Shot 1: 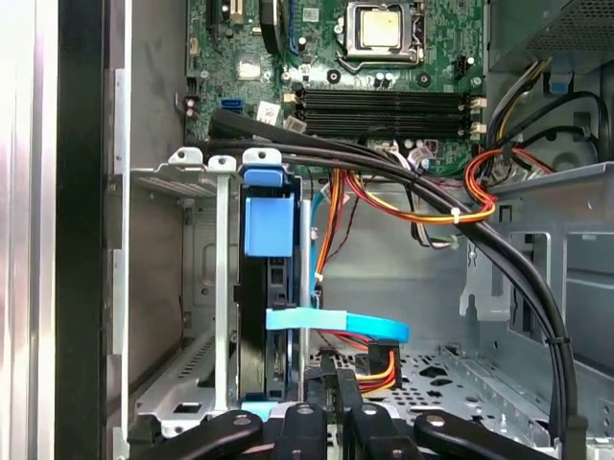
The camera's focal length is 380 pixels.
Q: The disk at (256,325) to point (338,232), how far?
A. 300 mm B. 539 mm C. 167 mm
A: C. 167 mm
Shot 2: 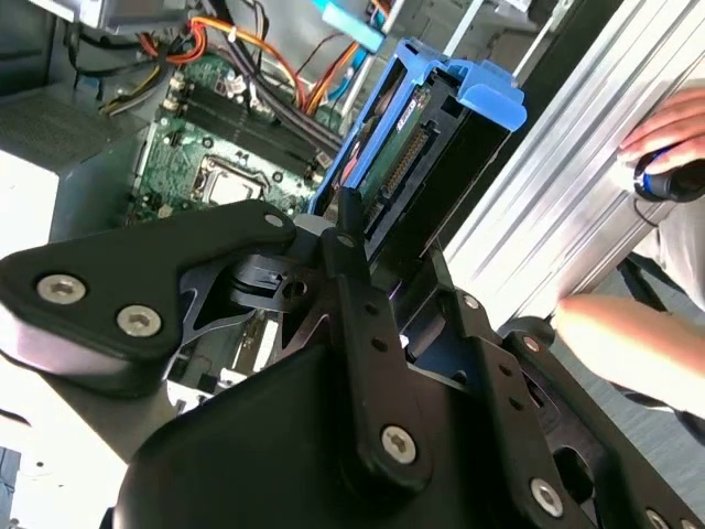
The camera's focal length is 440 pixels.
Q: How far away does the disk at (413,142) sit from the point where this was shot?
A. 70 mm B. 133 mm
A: B. 133 mm
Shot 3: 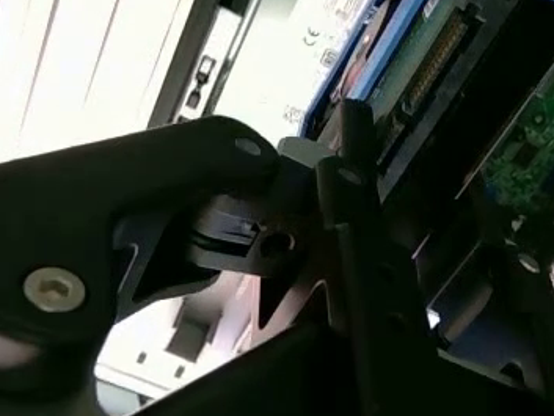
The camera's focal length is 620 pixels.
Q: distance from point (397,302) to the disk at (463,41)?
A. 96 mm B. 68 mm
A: B. 68 mm
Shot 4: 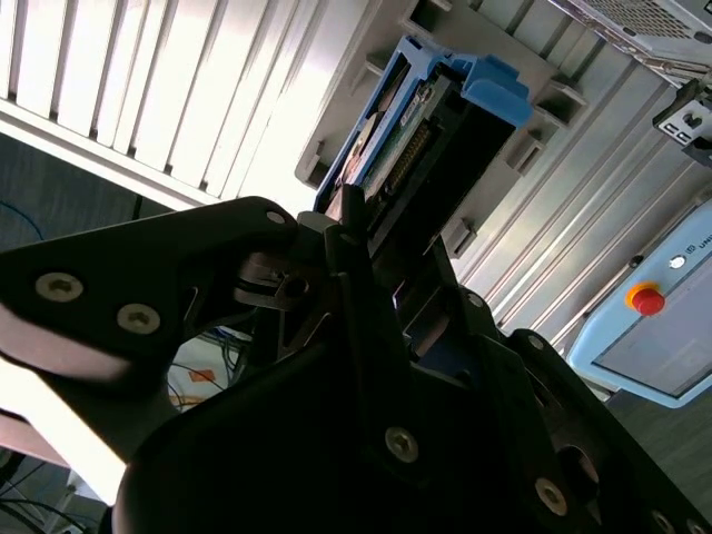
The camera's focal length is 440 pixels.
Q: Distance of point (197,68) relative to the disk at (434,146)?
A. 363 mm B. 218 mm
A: A. 363 mm
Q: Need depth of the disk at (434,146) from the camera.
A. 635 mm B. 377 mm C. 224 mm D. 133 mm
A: D. 133 mm
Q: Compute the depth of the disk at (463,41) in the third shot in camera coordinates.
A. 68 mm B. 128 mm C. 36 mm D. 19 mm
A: B. 128 mm
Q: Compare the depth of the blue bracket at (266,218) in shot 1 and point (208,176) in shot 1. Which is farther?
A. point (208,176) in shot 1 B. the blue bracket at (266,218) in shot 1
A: A. point (208,176) in shot 1
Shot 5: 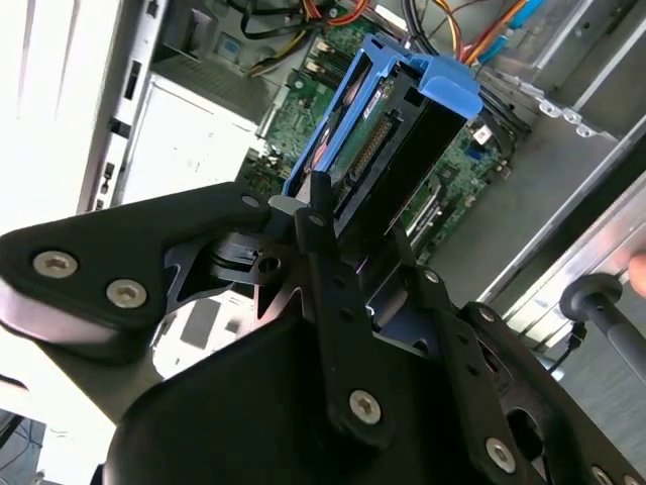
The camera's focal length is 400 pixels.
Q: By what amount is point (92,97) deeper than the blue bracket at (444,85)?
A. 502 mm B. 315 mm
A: B. 315 mm
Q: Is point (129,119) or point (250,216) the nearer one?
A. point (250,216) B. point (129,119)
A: A. point (250,216)
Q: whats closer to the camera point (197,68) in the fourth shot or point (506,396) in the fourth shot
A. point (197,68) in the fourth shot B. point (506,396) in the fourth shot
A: B. point (506,396) in the fourth shot
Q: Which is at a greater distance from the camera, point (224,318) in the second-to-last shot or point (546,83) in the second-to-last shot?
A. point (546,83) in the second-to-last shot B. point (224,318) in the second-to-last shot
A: A. point (546,83) in the second-to-last shot
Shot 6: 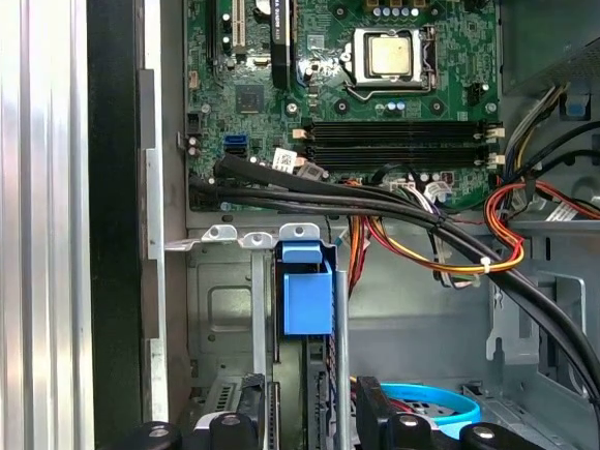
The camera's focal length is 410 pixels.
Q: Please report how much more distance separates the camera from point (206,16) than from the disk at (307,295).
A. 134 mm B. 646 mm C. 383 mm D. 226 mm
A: A. 134 mm
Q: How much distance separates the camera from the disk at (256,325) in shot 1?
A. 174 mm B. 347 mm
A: A. 174 mm
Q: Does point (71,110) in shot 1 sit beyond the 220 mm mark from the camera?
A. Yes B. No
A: B. No
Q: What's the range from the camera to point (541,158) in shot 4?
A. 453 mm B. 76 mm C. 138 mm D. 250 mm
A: A. 453 mm
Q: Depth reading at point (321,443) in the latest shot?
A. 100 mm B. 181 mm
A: B. 181 mm
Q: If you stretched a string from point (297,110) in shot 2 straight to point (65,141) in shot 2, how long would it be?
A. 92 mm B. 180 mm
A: B. 180 mm
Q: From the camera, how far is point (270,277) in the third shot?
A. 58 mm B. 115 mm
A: B. 115 mm
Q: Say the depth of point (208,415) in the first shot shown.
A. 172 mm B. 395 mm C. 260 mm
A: A. 172 mm
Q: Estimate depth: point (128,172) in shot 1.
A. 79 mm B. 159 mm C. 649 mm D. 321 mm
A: B. 159 mm
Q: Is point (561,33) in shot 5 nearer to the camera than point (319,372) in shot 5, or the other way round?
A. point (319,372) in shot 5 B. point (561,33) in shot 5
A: A. point (319,372) in shot 5
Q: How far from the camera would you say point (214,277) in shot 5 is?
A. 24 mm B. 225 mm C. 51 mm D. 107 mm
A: D. 107 mm
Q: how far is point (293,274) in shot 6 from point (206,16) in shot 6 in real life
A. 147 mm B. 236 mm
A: B. 236 mm
